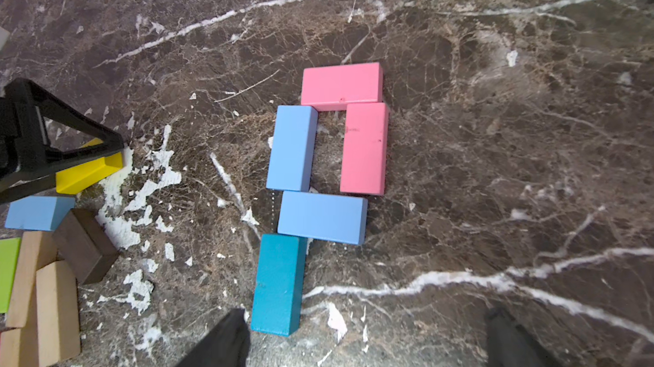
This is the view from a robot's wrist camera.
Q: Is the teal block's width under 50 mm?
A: Yes
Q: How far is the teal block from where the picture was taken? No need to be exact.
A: 205 mm
